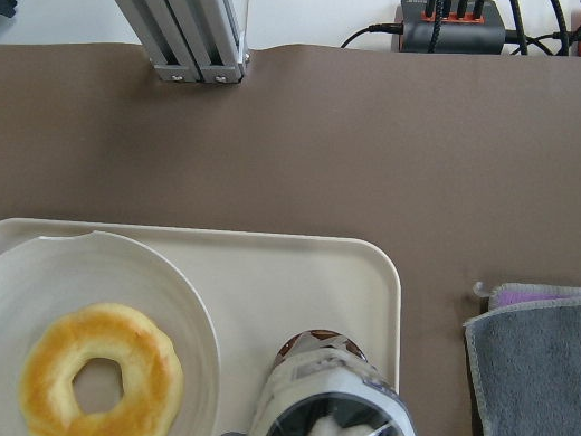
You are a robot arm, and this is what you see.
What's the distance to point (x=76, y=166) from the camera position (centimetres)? about 39cm
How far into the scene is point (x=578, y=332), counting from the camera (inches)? about 13in
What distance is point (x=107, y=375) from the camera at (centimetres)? about 35cm
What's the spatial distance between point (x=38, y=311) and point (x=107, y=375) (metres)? about 0.07m
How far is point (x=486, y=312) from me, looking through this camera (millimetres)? about 345mm
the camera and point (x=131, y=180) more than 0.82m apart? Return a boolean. false
